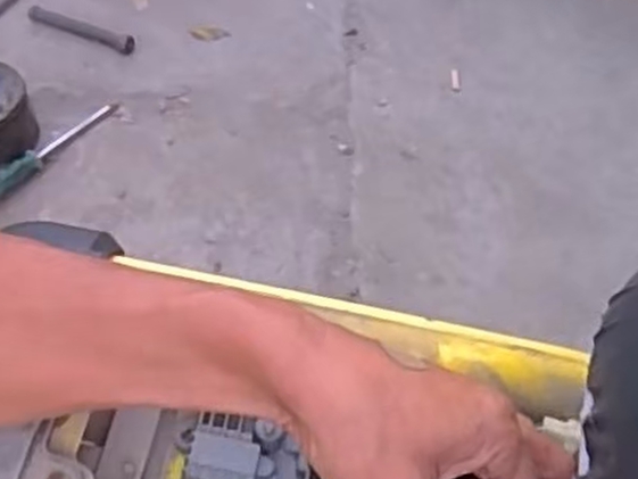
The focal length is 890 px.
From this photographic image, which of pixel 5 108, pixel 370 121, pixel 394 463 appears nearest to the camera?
pixel 394 463

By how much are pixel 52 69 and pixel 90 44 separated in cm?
6.9

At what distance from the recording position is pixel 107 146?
4.025ft

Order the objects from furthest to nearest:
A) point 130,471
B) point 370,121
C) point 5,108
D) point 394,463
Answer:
1. point 370,121
2. point 5,108
3. point 130,471
4. point 394,463

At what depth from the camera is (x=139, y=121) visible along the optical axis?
124.8cm

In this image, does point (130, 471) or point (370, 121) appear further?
point (370, 121)

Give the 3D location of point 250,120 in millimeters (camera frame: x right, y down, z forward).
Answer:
(-97, -169, 1257)

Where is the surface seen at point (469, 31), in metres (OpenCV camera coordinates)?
(0.224, -0.310, 1.324)

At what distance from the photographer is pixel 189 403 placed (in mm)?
387

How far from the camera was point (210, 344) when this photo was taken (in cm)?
37.5

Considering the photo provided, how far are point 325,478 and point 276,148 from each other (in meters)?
0.89

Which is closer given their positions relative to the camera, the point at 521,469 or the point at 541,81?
the point at 521,469

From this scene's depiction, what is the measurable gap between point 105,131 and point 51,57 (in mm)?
148

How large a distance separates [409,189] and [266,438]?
77.5 cm

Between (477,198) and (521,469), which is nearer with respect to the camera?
(521,469)

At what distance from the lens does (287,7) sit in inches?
53.23

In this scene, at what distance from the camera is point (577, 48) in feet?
4.27

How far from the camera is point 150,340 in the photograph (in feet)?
1.24

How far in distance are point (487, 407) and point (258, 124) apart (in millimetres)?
916

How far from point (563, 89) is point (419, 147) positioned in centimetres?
22.8

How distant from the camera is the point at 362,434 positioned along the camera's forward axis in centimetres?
36.3

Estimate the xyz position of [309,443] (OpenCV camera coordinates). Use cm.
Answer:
(-0.4, 8.4, 36.9)

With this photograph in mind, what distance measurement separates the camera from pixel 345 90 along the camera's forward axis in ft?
4.17
